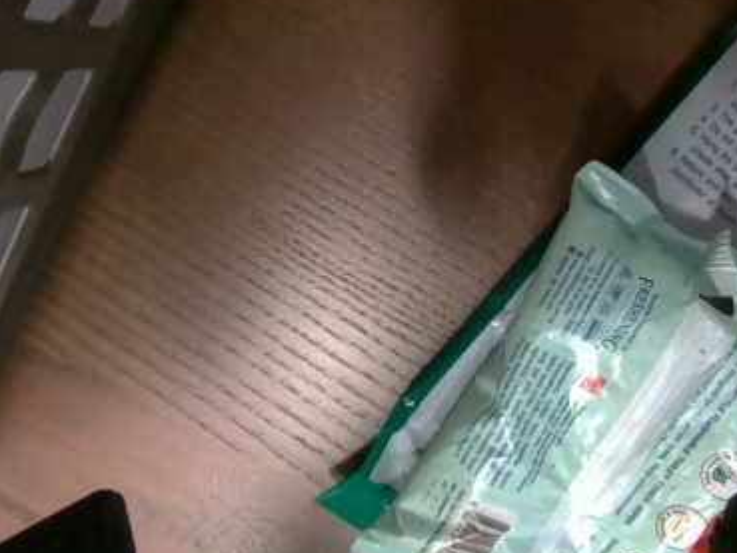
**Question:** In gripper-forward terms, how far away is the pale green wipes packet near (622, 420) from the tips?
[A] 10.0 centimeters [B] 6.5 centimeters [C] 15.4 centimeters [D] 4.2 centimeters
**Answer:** [B]

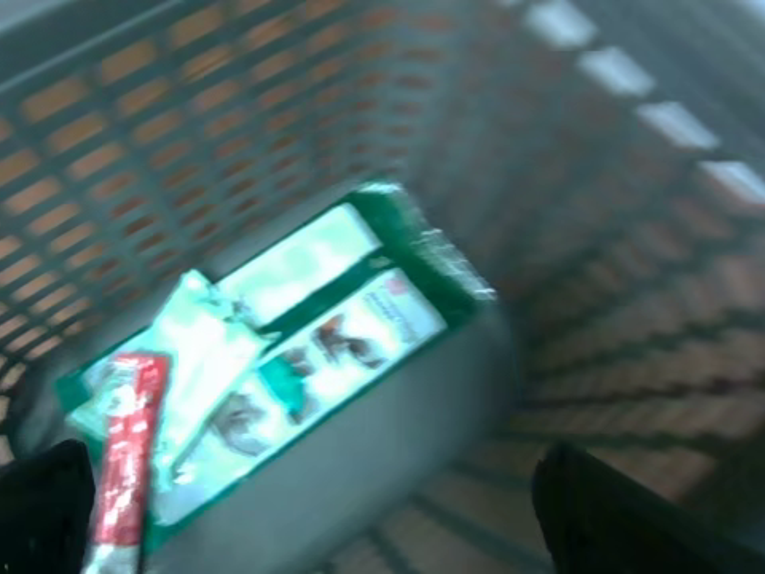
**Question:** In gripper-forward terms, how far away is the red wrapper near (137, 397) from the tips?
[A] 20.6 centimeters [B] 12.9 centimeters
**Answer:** [A]

